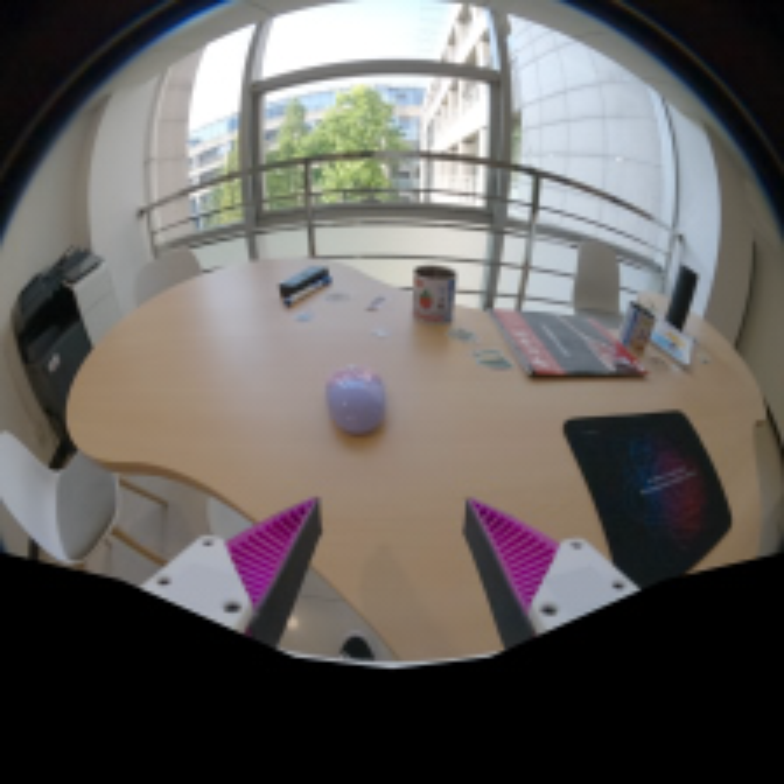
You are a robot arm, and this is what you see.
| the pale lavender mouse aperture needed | 6 cm. |
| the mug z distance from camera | 47 cm. |
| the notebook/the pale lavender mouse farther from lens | The notebook. |
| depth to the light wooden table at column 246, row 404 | 35 cm. |
